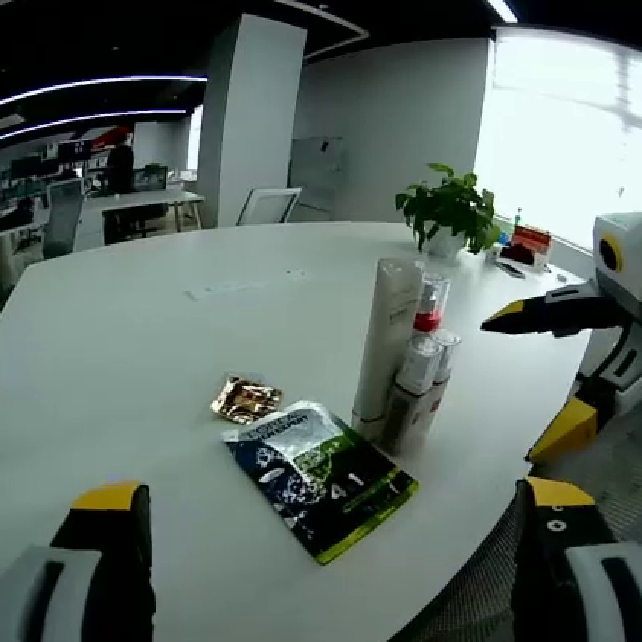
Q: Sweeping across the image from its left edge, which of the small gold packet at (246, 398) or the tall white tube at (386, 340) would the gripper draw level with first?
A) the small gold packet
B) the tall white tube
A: A
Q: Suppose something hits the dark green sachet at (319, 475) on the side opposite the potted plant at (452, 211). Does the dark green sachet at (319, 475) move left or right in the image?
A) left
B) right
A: B
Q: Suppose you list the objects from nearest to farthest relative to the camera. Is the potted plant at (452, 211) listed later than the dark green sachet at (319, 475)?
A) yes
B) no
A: A
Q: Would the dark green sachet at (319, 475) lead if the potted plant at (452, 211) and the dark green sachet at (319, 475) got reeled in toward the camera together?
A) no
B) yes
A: B
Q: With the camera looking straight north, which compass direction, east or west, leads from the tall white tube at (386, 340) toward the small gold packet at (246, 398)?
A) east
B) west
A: B
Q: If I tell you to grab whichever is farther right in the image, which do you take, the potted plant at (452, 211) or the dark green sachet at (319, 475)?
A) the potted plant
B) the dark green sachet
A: A
